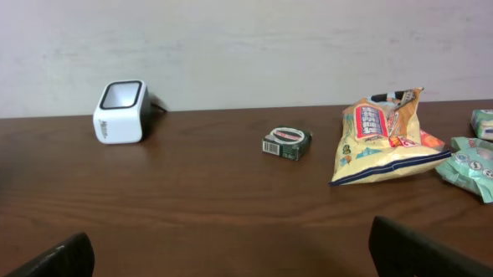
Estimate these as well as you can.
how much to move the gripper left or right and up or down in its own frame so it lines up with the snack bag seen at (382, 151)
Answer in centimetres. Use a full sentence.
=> Move the gripper 20.5 cm to the right and 7.7 cm down.
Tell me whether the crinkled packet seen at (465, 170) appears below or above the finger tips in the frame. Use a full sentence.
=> In the frame, the crinkled packet seen at (465, 170) is above the finger tips.
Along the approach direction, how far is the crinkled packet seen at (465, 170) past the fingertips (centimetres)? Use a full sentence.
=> Projected onto the approach axis, the distance from the fingertips to the crinkled packet seen at (465, 170) comes to 22.0 cm.
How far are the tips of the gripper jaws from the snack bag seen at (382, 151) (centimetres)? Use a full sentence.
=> The distance from the fingertips to the snack bag seen at (382, 151) is 32.9 cm.
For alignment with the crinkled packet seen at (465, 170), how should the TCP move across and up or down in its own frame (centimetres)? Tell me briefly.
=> Move 29.7 cm to the right and 8.9 cm down.
